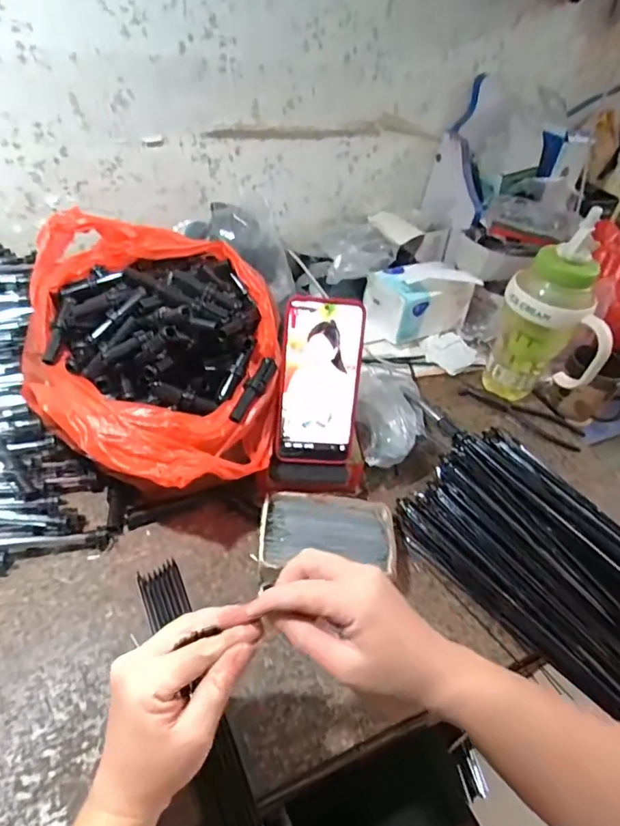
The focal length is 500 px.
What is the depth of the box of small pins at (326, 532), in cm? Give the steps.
Opposite edges: (259, 538), (395, 533)
Physical span parallel to the image plane ≈ 13.6 cm
Span in pixels = √((395 - 259)² + (538 - 533)²) = 136 px
Distance = focal length · physical span / span in pixels = 500 · 13.6 / 136 = 50.0 cm
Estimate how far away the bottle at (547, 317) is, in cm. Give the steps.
Opposite edges: (599, 207), (553, 383)
Physical span parallel to the image plane ≈ 23.4 cm
Span in pixels = √((599 - 553)² + (383 - 207)²) = 182 px
Distance = focal length · physical span / span in pixels = 500 · 23.4 / 182 = 64.3 cm
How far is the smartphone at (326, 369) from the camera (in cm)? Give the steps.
Opposite edges: (327, 298), (315, 463)
Physical span parallel to the image plane ≈ 16.3 cm
Span in pixels = √((327 - 315)² + (463 - 298)²) = 165 px
Distance = focal length · physical span / span in pixels = 500 · 16.3 / 165 = 49.4 cm
